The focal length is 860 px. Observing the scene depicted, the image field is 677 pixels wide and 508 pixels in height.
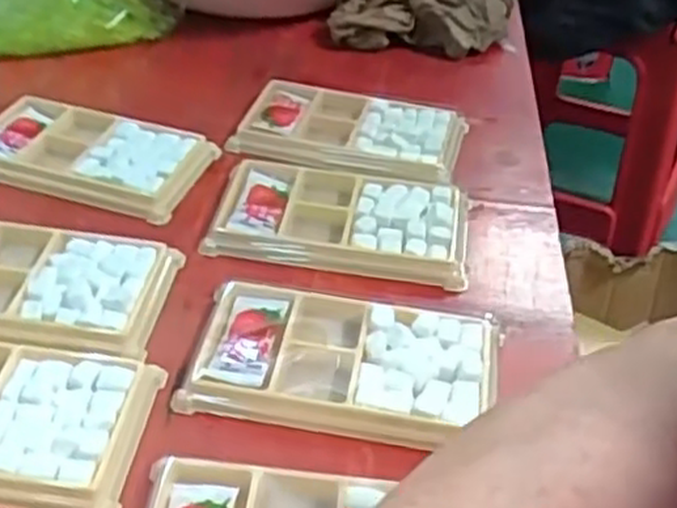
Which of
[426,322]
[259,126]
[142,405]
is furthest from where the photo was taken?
[259,126]

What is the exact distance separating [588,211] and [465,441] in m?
1.233

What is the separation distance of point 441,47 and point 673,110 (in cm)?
84.4

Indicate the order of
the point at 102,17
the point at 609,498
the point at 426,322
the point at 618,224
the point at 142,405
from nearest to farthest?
the point at 609,498
the point at 142,405
the point at 426,322
the point at 102,17
the point at 618,224

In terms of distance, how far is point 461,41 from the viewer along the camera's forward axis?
0.627 m

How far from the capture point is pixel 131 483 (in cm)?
33.8

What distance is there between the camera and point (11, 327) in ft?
1.273

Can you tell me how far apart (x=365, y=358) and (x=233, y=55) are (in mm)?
300

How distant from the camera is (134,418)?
0.358 metres

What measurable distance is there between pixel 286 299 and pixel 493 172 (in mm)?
177

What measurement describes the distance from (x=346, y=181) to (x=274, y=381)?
165 mm

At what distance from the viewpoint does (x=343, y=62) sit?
63.8 cm

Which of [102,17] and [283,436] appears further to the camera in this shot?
[102,17]

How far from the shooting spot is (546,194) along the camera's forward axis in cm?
51.5

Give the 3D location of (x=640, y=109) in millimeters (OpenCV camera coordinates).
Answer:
(461, -221, 1328)

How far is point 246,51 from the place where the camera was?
0.612 m

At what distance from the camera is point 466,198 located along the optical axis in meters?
0.497

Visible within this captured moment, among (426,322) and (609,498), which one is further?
(426,322)

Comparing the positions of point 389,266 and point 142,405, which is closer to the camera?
point 142,405

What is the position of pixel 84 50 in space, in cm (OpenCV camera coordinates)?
(-18.0, -14.4, 60.5)

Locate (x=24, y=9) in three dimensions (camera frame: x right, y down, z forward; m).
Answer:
(-0.218, -0.170, 0.593)

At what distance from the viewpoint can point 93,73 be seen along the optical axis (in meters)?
0.605

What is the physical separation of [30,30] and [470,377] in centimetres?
40.5
